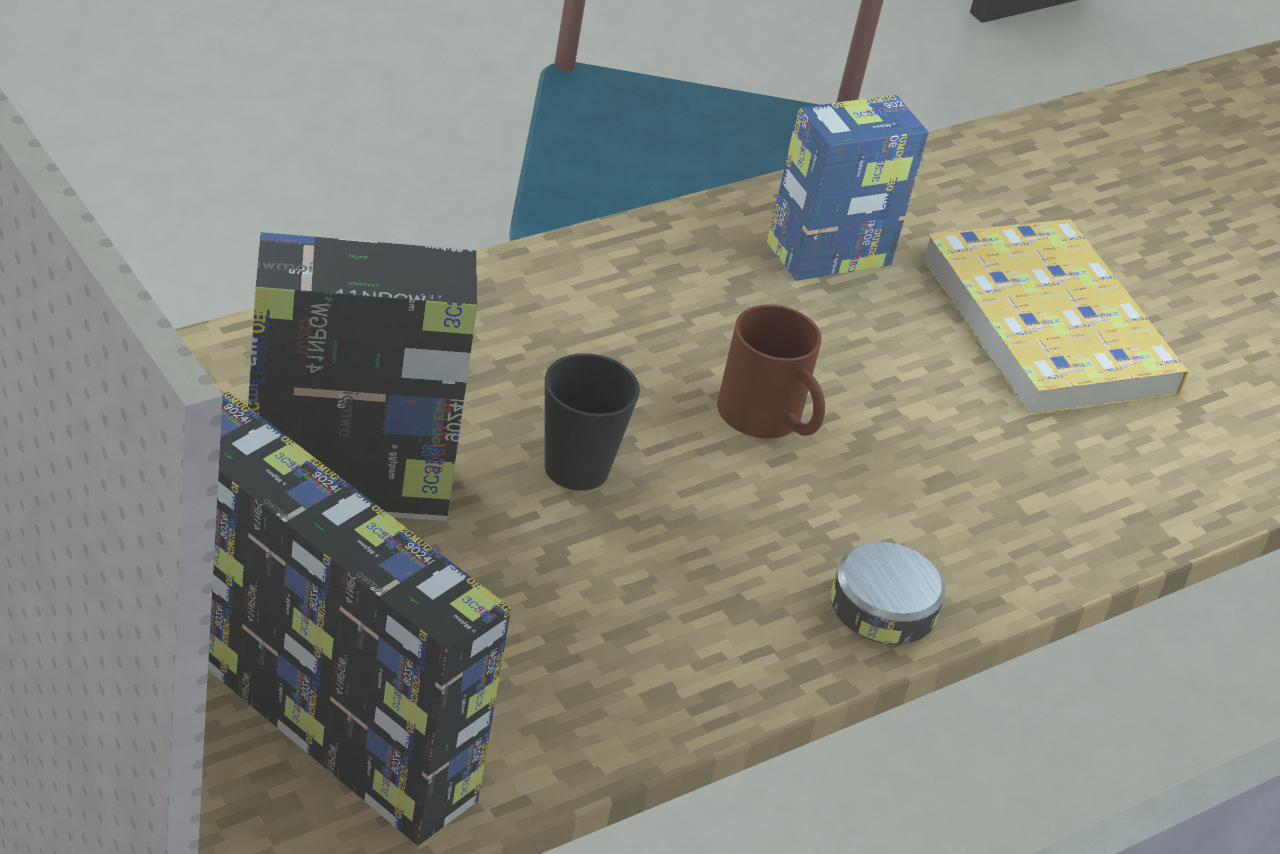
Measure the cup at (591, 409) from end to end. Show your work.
True size ≈ 10.8 cm
Edge pixels: (590, 489), (593, 354)
Apparent size = sqrt((593 - 590)^2 + (489 - 354)^2) = 135 px
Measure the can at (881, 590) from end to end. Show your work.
True size ≈ 8.4 cm
Edge pixels: (835, 575), (939, 610)
Apparent size = sqrt((939 - 835)^2 + (610 - 575)^2) = 110 px
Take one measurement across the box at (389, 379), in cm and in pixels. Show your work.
True size ≈ 15.8 cm
Edge pixels: (250, 368), (465, 386)
Apparent size = sqrt((465 - 250)^2 + (386 - 368)^2) = 216 px
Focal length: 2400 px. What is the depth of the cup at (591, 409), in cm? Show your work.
Depth = focal length * true size / apparent size = 2400 * 10.8 / 135 = 192.0 cm
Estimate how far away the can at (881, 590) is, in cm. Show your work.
Depth = focal length * true size / apparent size = 2400 * 8.4 / 110 = 183.3 cm
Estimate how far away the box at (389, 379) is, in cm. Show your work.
Depth = focal length * true size / apparent size = 2400 * 15.8 / 216 = 175.6 cm
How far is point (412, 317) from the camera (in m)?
1.73
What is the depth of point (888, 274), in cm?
220.3
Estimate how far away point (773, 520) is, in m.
1.93
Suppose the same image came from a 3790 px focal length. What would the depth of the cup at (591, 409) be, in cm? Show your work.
Depth = focal length * true size / apparent size = 3790 * 10.8 / 135 = 303.2 cm
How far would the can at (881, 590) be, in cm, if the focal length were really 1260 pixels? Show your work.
Depth = focal length * true size / apparent size = 1260 * 8.4 / 110 = 96.2 cm
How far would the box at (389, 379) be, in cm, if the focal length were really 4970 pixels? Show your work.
Depth = focal length * true size / apparent size = 4970 * 15.8 / 216 = 363.5 cm
